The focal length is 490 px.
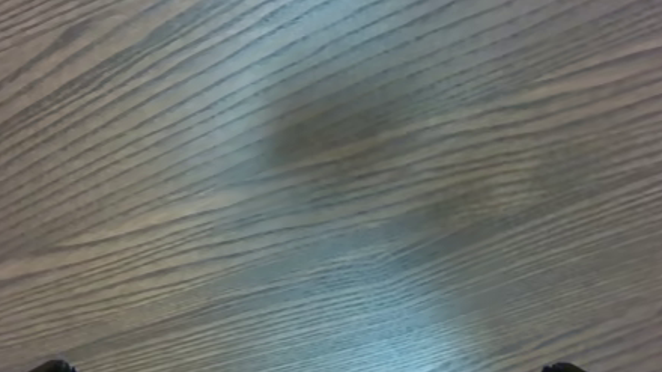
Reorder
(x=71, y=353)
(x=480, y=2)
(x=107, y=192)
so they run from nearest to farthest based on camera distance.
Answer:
(x=480, y=2)
(x=107, y=192)
(x=71, y=353)

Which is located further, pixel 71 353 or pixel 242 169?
pixel 71 353

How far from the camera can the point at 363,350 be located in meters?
0.328

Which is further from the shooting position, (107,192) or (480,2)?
(107,192)

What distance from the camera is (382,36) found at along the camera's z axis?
0.286 metres

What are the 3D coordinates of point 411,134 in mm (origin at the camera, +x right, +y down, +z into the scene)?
(48, -30, 298)

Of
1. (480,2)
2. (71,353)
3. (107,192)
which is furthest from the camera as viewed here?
(71,353)

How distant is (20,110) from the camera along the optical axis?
296mm

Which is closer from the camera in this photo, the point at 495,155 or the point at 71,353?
the point at 495,155

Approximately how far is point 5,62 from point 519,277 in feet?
1.141

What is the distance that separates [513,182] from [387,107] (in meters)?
0.090

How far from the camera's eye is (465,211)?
307 mm

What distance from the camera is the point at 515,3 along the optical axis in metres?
0.282

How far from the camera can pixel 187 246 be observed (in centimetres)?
31.3

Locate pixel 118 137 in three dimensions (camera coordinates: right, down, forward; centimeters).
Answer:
(-13.3, -3.0, 29.9)

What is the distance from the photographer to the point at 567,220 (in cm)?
30.8

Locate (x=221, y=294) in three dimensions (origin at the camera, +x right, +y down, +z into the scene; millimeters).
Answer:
(-73, 72, 320)

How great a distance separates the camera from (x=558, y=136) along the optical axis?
29.7 centimetres

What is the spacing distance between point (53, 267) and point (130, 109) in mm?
122

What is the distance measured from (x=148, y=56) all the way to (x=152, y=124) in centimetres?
4.0

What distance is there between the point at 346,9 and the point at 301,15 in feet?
0.085

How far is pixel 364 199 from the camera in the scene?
306mm

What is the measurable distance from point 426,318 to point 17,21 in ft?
1.030
